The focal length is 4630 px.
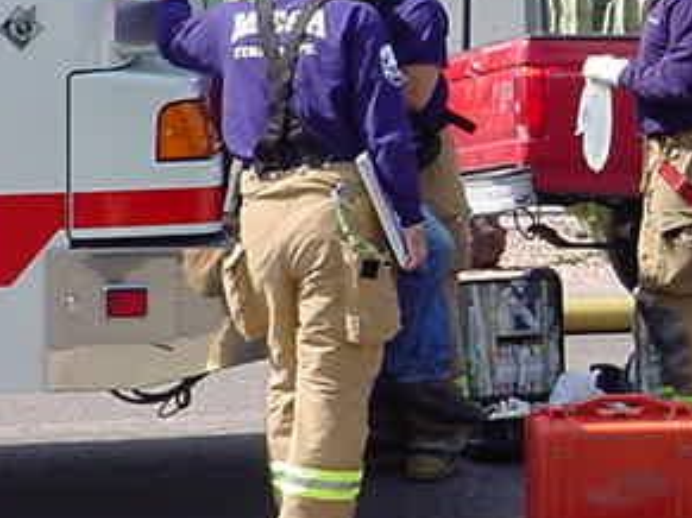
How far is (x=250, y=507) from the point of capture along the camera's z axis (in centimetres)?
1542

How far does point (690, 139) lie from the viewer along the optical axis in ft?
48.8

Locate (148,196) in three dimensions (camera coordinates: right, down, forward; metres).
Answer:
(-0.58, -0.19, 13.62)

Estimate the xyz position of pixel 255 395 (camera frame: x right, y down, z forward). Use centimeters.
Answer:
(-39, 58, 1980)

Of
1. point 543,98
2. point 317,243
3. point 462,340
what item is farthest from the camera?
point 543,98

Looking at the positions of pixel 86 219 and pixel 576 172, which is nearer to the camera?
pixel 86 219

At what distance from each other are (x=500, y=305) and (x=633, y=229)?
768 centimetres

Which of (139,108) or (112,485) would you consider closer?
(139,108)

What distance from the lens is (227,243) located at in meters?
13.9

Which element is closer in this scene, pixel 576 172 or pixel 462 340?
pixel 462 340

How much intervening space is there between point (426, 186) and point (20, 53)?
279cm

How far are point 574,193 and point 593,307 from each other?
22.6 inches

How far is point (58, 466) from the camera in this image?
17050 millimetres

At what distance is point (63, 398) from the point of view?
2009 centimetres

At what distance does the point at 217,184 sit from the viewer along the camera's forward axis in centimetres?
1389

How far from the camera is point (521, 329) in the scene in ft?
53.1

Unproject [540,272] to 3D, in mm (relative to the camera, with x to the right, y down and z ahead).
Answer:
(682, 46, 16187)

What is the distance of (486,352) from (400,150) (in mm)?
3516

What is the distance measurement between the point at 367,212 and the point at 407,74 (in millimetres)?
2248

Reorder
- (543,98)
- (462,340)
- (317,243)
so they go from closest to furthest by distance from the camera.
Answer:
(317,243) → (462,340) → (543,98)

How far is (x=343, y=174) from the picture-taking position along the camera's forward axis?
12.9 meters

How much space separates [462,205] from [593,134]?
52 cm

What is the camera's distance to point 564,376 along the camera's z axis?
1577cm
